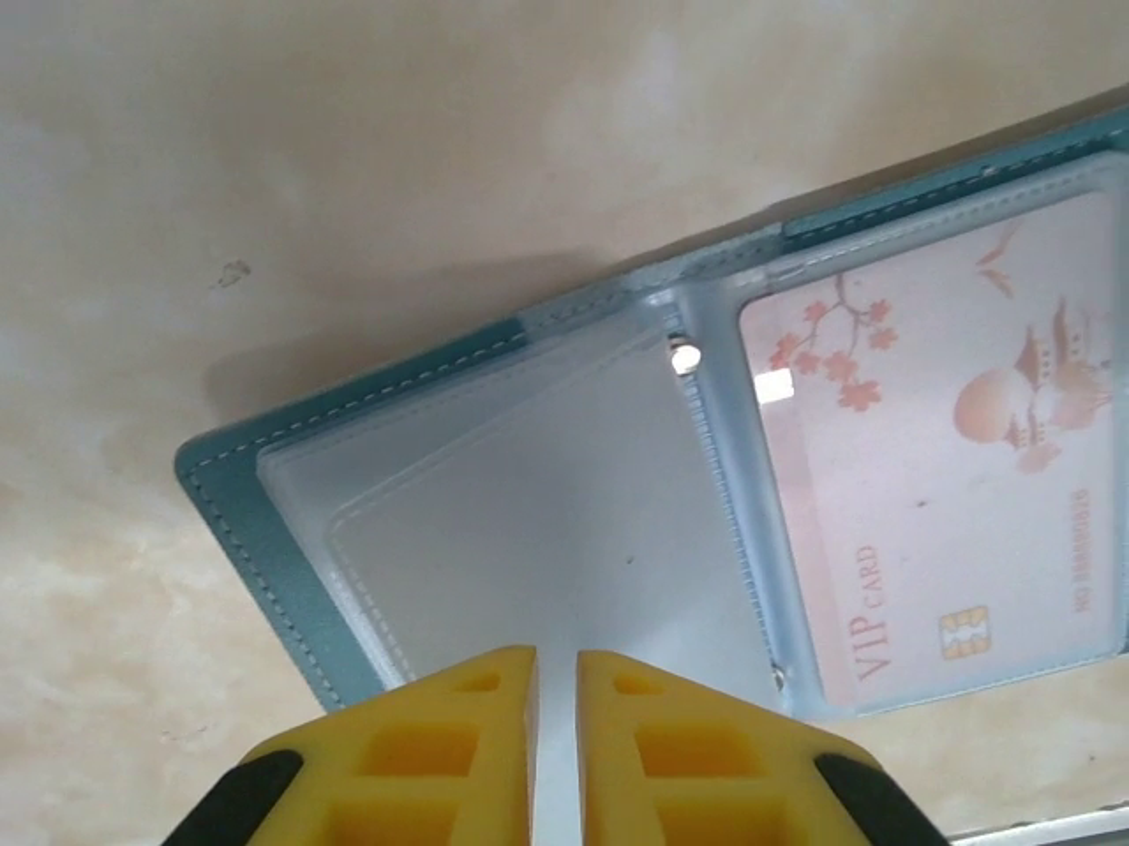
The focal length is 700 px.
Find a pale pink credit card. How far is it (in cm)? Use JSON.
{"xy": [935, 379], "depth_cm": 10.8}
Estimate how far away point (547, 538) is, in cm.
9.9
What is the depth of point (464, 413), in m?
0.10
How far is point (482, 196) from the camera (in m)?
0.10
